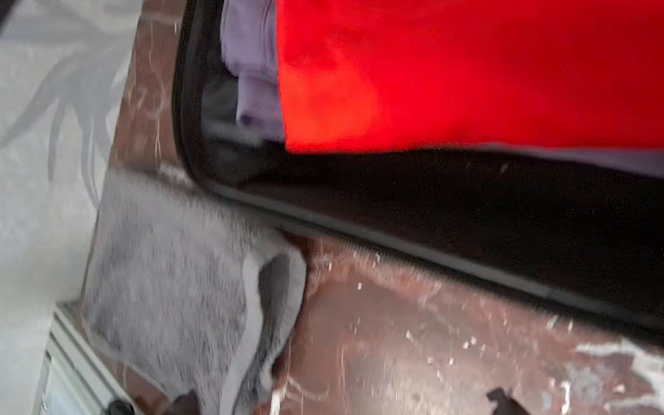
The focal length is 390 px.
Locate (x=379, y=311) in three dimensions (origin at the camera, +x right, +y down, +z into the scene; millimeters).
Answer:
(35, 72, 294)

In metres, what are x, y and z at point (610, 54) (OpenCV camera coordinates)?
(0.108, -0.055, 0.148)

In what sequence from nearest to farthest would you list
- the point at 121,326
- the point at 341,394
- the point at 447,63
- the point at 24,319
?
the point at 447,63
the point at 341,394
the point at 121,326
the point at 24,319

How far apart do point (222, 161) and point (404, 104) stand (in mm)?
144

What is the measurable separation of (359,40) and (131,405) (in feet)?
1.60

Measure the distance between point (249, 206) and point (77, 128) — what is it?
48.6 cm

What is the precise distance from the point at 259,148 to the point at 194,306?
0.17 m

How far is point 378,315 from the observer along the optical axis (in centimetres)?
29.4

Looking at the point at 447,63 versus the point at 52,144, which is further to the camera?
the point at 52,144

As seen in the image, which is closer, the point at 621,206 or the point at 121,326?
the point at 621,206

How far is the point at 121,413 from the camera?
48.3cm

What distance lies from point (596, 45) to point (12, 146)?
2.144ft

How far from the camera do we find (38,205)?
22.53 inches

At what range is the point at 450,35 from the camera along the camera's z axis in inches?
7.18

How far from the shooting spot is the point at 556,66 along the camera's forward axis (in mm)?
156

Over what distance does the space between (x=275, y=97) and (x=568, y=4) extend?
0.581ft

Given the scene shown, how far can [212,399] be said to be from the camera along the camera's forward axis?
0.36m

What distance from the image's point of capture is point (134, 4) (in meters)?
0.59

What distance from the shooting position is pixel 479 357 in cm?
24.9

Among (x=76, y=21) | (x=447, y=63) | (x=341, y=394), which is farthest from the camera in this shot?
(x=76, y=21)

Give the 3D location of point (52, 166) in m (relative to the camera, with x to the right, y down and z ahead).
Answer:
(-0.402, -0.057, 0.570)

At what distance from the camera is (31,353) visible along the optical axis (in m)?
0.63
